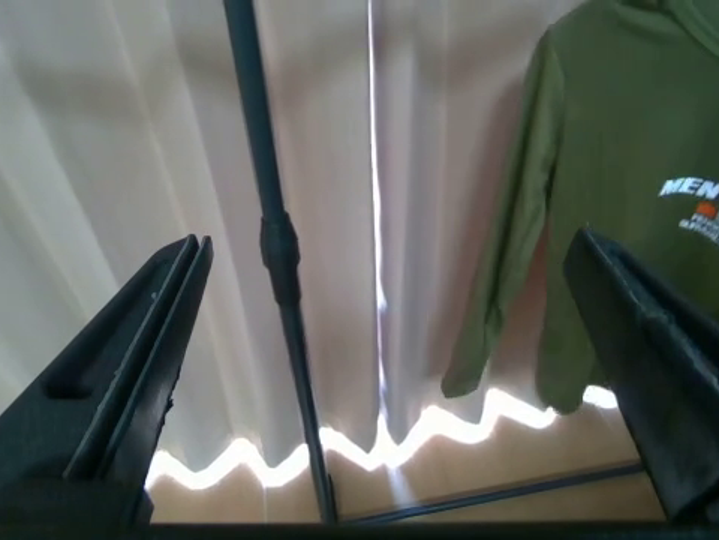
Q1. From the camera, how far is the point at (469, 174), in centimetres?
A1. 70.3

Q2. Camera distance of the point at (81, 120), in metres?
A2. 0.556

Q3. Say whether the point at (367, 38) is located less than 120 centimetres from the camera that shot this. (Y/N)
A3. Y

